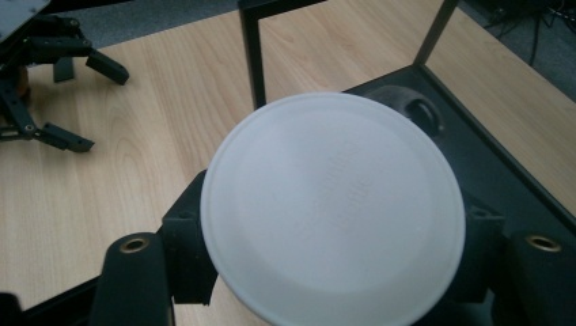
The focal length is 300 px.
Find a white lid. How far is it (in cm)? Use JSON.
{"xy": [333, 208], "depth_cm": 7.1}
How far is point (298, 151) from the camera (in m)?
0.08
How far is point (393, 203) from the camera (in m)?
0.07
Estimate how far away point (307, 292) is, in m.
0.06
